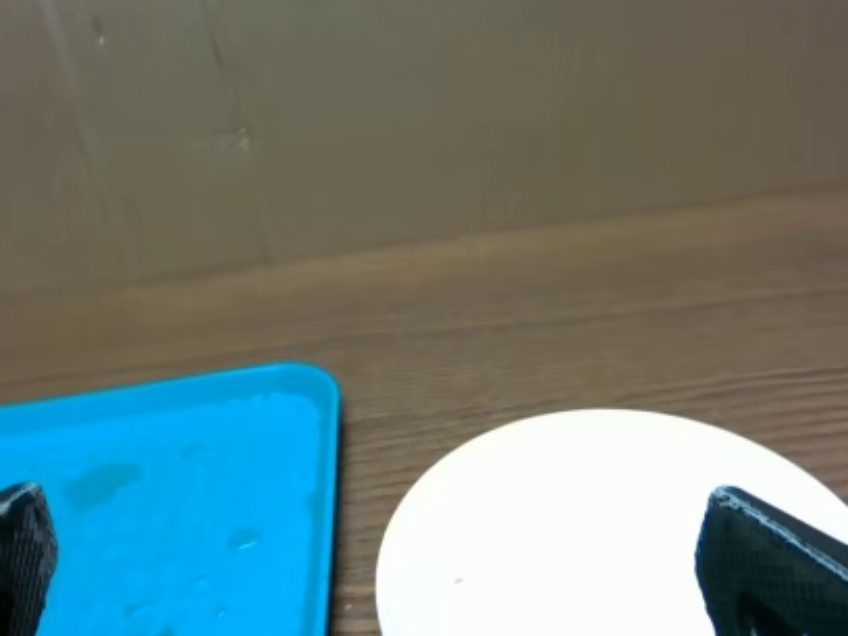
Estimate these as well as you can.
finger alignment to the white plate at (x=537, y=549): 7.1 centimetres to the right; 15.9 centimetres down
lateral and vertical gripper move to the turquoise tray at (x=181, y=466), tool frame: 11.2 centimetres to the left; 19.3 centimetres down
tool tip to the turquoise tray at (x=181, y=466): 32.6 centimetres
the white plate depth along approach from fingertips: 14.5 centimetres
